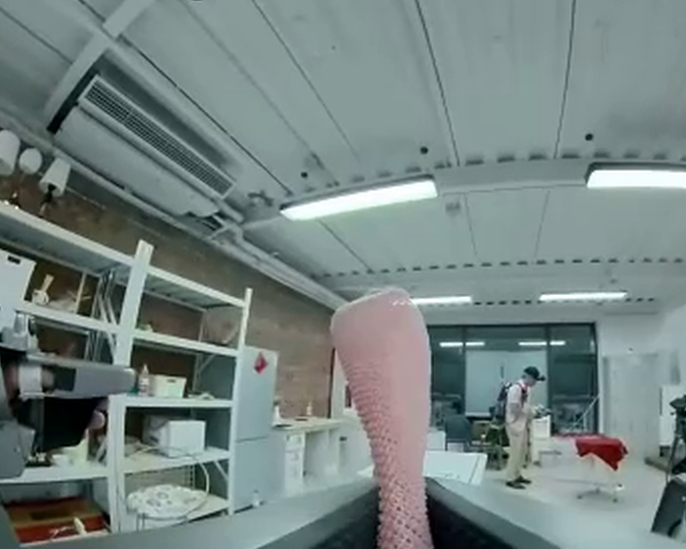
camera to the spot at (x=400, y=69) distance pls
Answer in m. Approximately 1.569 metres.
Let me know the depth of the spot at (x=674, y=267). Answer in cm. Estimated at 242.9 centimetres.
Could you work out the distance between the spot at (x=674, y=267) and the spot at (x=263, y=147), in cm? Around 478.4 centimetres, point to point.
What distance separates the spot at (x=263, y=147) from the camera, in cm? It's 232.0 centimetres away.
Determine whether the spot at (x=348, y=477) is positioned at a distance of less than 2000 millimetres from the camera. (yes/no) No.
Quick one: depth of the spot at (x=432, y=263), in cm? It's 390.1 centimetres away.
